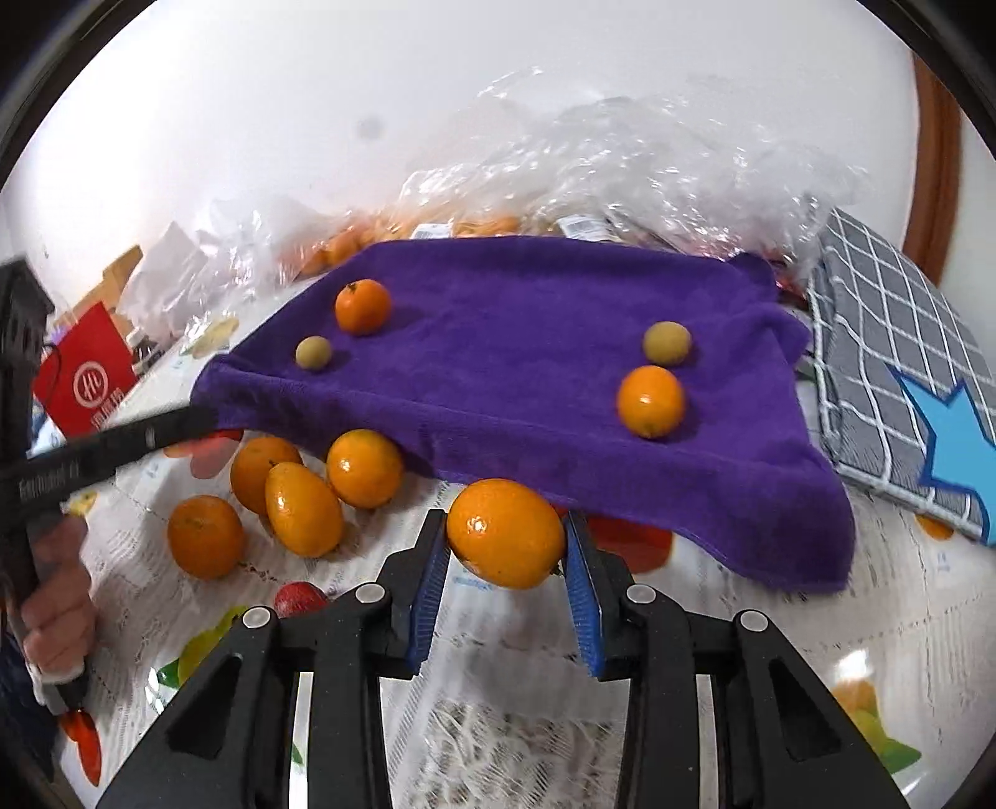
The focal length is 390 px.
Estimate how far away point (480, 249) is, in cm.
30.3
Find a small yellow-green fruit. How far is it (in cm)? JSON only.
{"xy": [665, 341], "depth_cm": 19.5}
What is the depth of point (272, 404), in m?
0.184
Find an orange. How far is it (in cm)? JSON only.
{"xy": [506, 534], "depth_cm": 10.2}
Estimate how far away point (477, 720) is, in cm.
9.6
